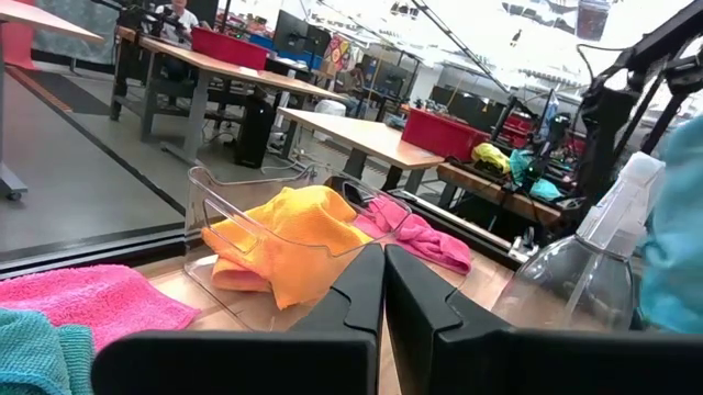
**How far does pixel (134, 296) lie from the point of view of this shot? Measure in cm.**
About 31.3 centimeters

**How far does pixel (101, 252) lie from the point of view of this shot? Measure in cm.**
About 33.8 centimeters

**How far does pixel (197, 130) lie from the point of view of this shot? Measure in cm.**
About 293.3 centimeters

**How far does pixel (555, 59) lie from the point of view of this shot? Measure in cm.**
About 429.1 centimeters

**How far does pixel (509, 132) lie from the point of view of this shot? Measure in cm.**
About 275.2 centimeters

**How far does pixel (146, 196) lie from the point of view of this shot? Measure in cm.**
About 228.2 centimeters

